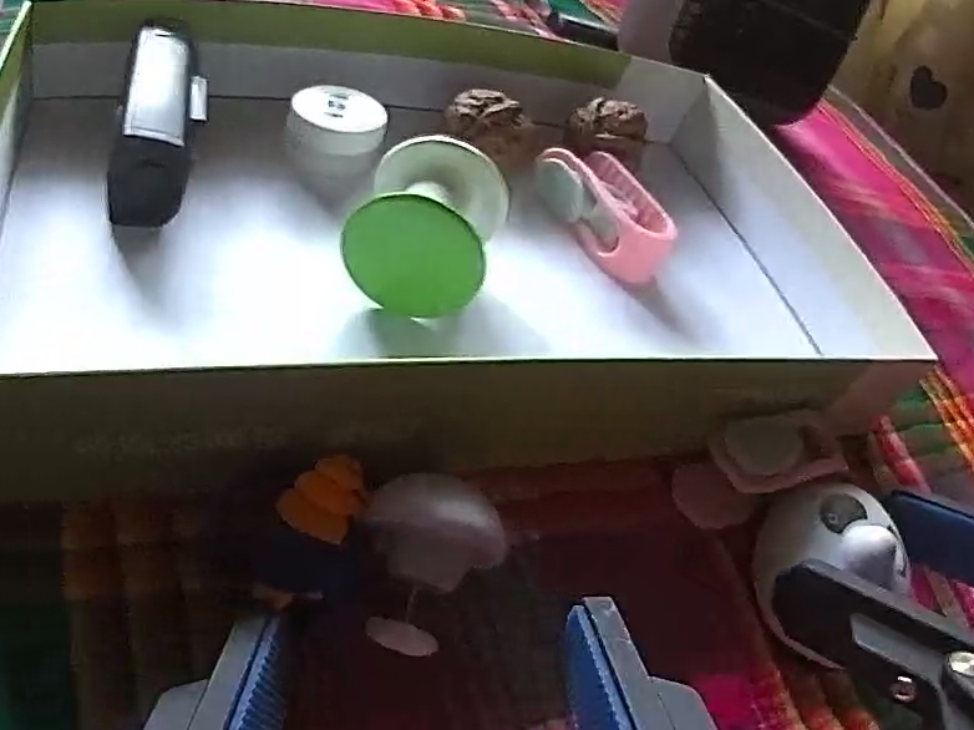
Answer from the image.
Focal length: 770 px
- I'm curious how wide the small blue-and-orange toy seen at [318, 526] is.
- Roughly 15 mm.
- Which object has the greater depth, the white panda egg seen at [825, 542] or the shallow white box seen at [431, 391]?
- The white panda egg, I'd say.
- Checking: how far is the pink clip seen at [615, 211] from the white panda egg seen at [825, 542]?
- I get 108 mm.
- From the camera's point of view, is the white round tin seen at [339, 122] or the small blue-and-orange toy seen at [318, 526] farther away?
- My answer is the white round tin.
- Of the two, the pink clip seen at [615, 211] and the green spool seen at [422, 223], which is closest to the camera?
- The green spool is nearer the lens.
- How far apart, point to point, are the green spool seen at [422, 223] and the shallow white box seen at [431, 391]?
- Just about 54 mm.
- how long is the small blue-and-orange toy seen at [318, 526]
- Looks like 24 mm.
